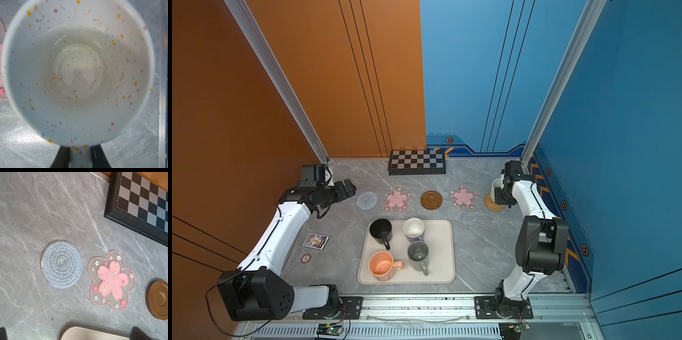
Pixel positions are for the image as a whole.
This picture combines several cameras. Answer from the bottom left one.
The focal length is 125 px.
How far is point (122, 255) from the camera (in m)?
0.371
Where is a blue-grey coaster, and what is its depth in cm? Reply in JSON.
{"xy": [62, 264], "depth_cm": 30.4}
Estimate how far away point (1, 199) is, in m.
0.291
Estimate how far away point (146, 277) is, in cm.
38.5
